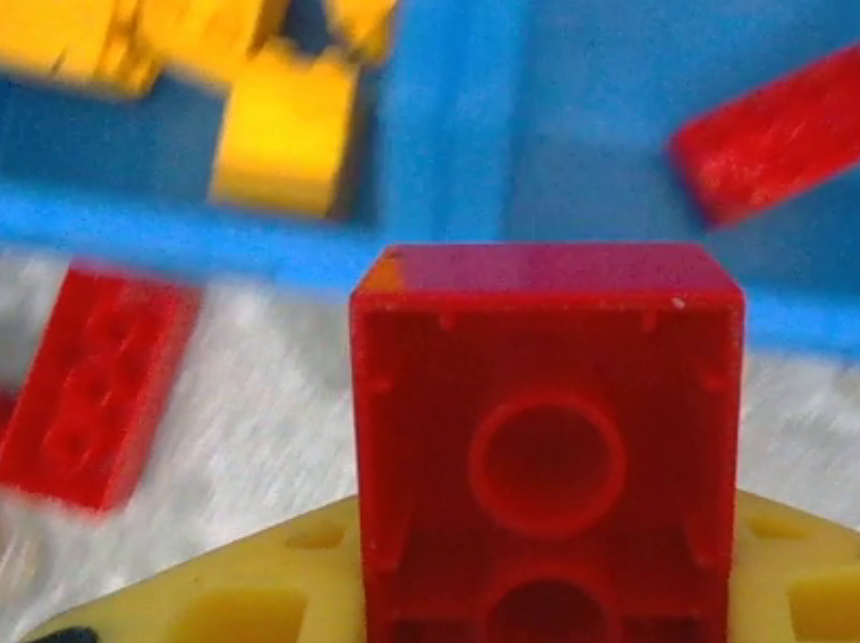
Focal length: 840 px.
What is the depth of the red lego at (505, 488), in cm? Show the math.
Physical size ≈ 2.9 cm
Edge pixels: (361, 488), (734, 488)
Size in the image = 734 − 361 = 373 px
Distance = focal length × physical size / size in the image = 840 × 2.9 / 373 = 6.5 cm
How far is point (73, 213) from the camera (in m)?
0.196
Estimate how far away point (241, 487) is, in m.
0.245
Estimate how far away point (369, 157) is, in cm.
24.9
